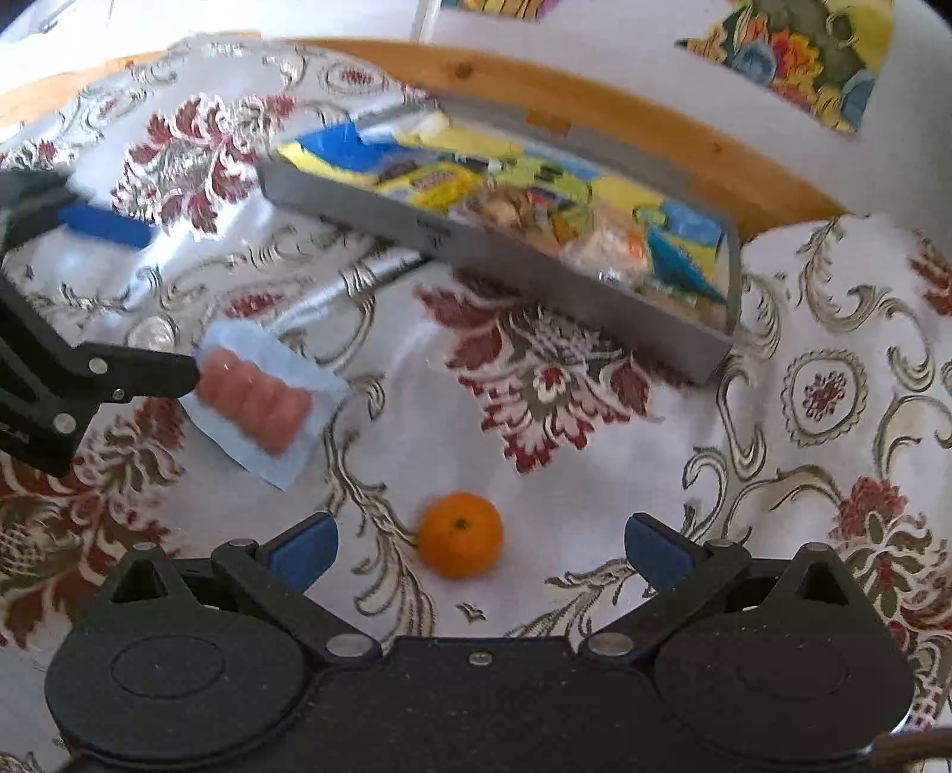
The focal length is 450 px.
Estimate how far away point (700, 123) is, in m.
0.344
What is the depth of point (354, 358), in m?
0.224
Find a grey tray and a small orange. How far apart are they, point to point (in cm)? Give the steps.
Grey tray: at (493, 255), depth ≈ 24.3 cm
Small orange: at (459, 533), depth ≈ 17.6 cm
Gap across the image ≈ 13.9 cm
Depth gap = 24.3 − 17.6 = 6.7 cm
Distance = √(gap across the image² + depth gap²) = √(13.9² + 6.7²) = 15.4 cm
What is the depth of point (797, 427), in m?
0.217
